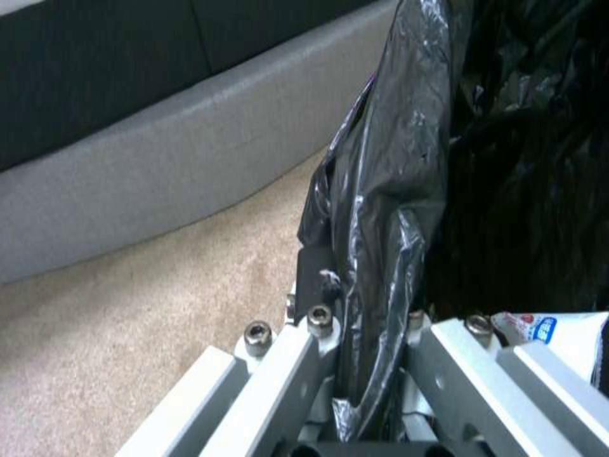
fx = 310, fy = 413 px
camera-to-spot at (243,300) distance (meters): 0.501
the spot at (32,272) camera depth (meters): 0.555
depth to the spot at (77,422) (meters): 0.426
the spot at (535,51) distance to camera (meters): 0.170
3D distance between the spot at (567,150) and the spot at (32,272) (meters): 0.757
